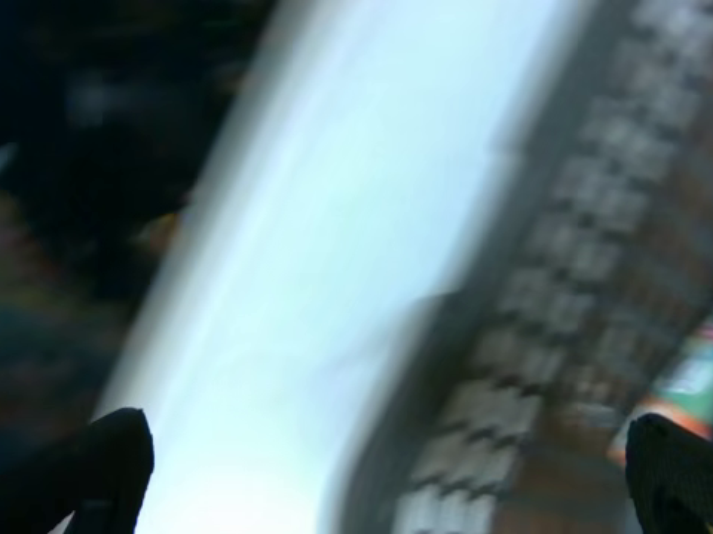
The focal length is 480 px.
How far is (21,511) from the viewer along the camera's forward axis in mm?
67

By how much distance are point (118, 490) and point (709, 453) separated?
9.9 cm

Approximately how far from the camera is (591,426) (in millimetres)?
331

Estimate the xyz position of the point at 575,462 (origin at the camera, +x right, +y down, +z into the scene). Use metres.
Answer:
(0.155, 0.138, 0.329)

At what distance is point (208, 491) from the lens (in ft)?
1.143

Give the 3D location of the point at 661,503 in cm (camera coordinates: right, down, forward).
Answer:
(5.3, 4.1, 7.9)

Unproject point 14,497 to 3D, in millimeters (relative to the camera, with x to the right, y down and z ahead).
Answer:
(-46, 31, 67)

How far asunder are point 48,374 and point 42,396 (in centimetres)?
4.8

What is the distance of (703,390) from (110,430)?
36.6 cm

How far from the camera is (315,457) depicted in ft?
1.143

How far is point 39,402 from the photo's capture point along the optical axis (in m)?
1.079

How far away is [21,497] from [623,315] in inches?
13.49

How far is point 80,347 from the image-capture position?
109.4 centimetres

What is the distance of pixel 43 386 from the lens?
1.088 metres

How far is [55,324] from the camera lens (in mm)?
1080

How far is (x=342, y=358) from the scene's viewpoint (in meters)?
0.344
